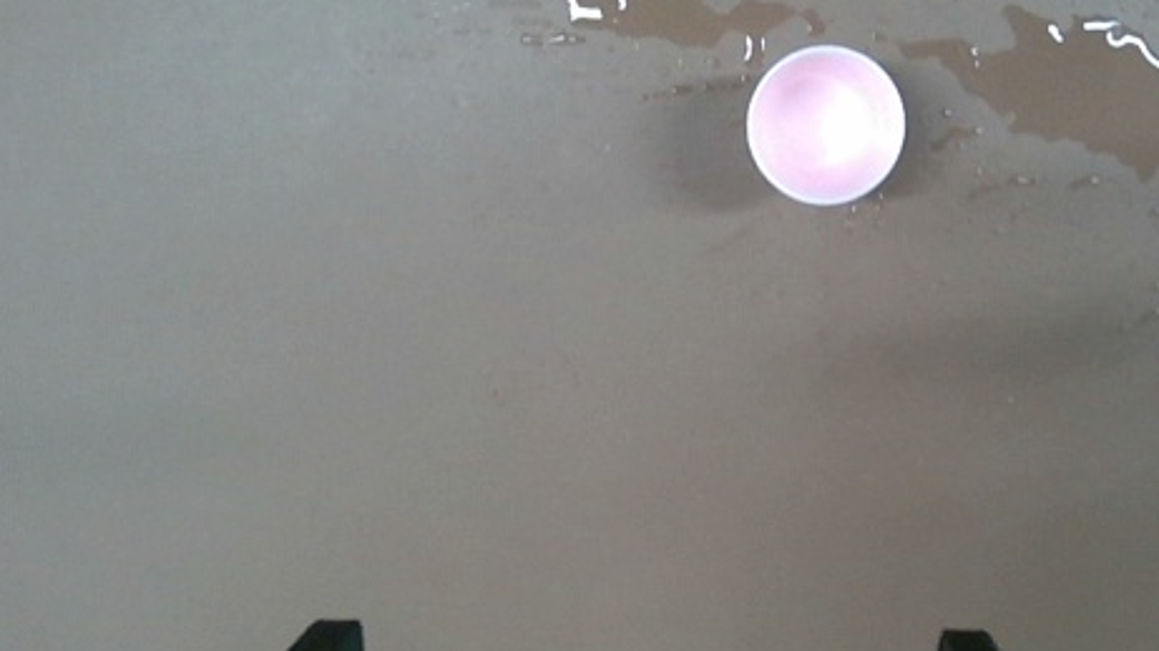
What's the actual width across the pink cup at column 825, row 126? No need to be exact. It measures about 8 cm.
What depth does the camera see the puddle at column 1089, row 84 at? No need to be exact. The depth is 55 cm.
